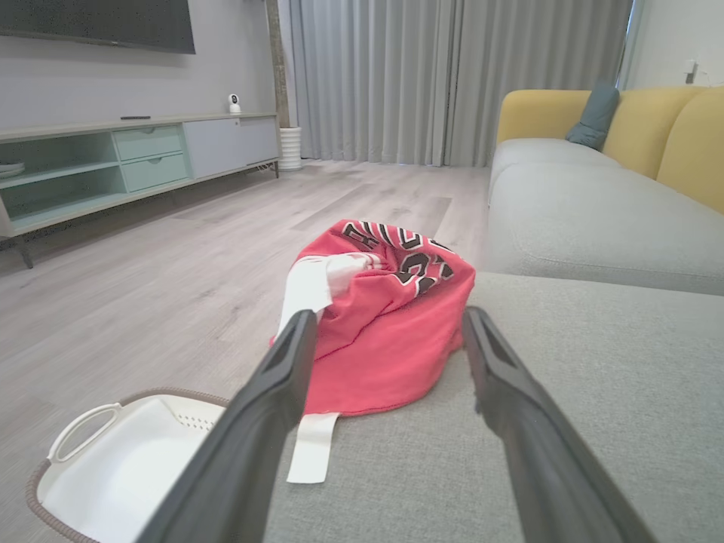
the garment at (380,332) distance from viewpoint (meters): 0.31
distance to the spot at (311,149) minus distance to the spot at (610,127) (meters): 2.11
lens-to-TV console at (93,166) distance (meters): 1.76
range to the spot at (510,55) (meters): 3.22
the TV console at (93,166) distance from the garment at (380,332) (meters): 1.99
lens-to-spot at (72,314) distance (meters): 1.19
